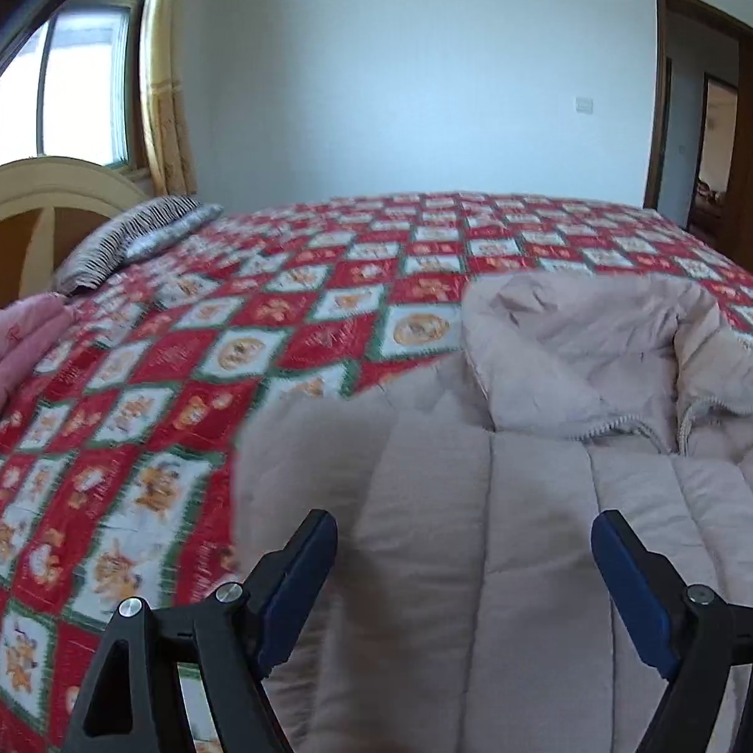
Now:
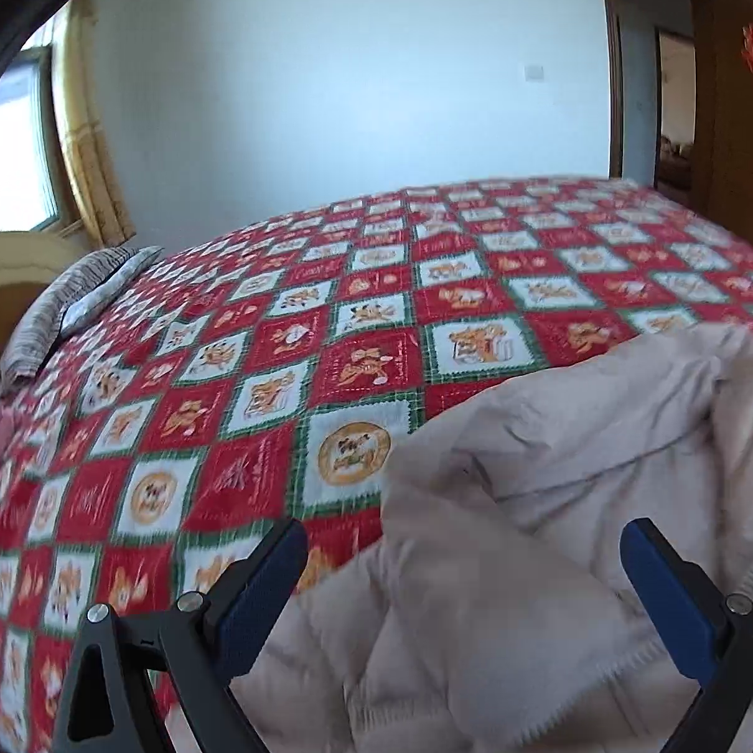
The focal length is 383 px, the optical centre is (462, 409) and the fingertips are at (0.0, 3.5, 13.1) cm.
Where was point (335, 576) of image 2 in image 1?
[410, 373]
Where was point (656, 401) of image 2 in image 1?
[633, 319]
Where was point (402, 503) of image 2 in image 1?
[467, 310]
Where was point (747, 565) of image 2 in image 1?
[689, 406]
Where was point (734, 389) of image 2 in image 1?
[690, 325]
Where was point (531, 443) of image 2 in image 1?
[547, 305]
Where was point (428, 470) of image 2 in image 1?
[483, 299]
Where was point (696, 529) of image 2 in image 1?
[657, 391]
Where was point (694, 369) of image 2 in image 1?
[662, 308]
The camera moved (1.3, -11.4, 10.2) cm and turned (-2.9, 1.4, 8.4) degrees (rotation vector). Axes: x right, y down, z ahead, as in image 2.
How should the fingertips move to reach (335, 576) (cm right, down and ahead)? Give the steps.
Match in image 1: (410, 373)
Lens distortion: too large to triangulate
Depth: about 16.4 cm
Right of the camera: about -6.1 cm
Down from the camera: about 8.0 cm
From the fingertips = (right, down, depth) - fingertips = (-6.1, 8.0, 16.4) - (0.0, 3.5, 13.1) = (-6.1, 4.5, 3.3) cm
Between the fingers? no
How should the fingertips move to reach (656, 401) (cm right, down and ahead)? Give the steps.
Match in image 1: (633, 319)
Lens distortion: too large to triangulate
Depth: about 21.0 cm
Right of the camera: about 11.7 cm
Down from the camera: about -0.5 cm
From the fingertips = (right, down, depth) - fingertips = (11.7, -0.5, 21.0) - (0.0, 3.5, 13.1) = (11.7, -4.0, 7.9) cm
Between the fingers? no
